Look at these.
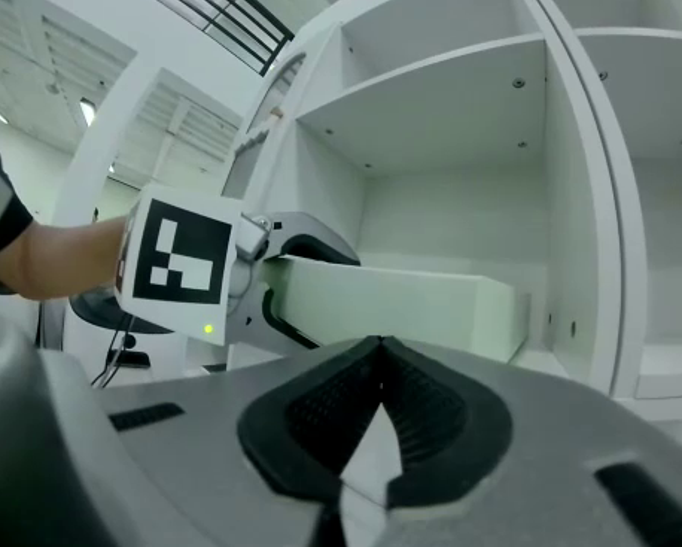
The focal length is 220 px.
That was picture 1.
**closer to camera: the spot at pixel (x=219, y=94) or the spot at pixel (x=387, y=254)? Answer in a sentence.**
It looks like the spot at pixel (x=387, y=254) is nearer.

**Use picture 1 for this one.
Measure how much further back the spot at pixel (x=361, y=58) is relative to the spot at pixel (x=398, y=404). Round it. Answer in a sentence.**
It's 13 in farther away.

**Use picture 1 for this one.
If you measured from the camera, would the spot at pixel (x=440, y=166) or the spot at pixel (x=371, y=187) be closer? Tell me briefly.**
The spot at pixel (x=440, y=166), it seems.

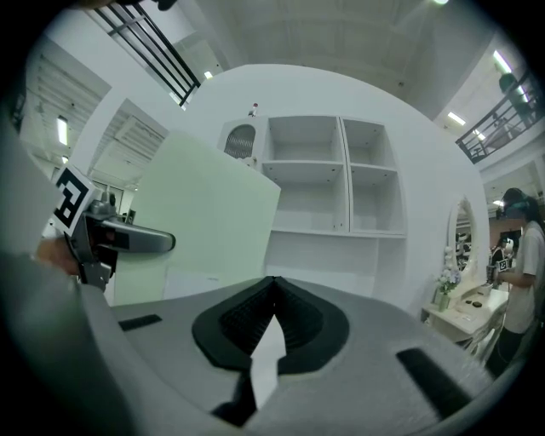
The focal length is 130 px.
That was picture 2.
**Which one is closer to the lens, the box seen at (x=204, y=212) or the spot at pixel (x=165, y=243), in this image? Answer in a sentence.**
That's the spot at pixel (x=165, y=243).

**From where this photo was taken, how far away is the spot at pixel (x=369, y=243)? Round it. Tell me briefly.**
26 in, roughly.

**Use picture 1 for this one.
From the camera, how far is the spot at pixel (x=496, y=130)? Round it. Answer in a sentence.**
Its depth is about 9 in.

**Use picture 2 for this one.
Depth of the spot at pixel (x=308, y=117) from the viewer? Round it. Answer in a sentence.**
The depth is 24 in.

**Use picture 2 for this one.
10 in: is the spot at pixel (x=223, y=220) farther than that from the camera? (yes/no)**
no

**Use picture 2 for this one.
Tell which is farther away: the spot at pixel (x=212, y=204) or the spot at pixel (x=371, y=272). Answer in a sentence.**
The spot at pixel (x=371, y=272) is deeper.

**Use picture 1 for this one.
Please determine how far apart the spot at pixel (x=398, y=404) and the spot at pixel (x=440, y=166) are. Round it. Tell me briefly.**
Close to 17 in.

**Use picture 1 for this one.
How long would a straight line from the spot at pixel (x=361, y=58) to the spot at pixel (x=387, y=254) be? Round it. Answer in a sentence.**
It comes to 20 in.

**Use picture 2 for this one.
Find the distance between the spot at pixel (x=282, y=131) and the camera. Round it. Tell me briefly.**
Somewhere near 30 in.

